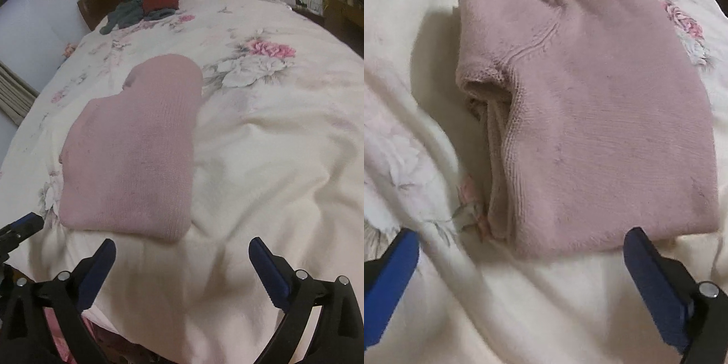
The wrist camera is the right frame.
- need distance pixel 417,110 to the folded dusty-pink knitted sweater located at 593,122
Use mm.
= 125
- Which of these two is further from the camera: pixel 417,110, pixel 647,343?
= pixel 647,343
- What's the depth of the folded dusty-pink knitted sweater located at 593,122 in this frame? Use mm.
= 198
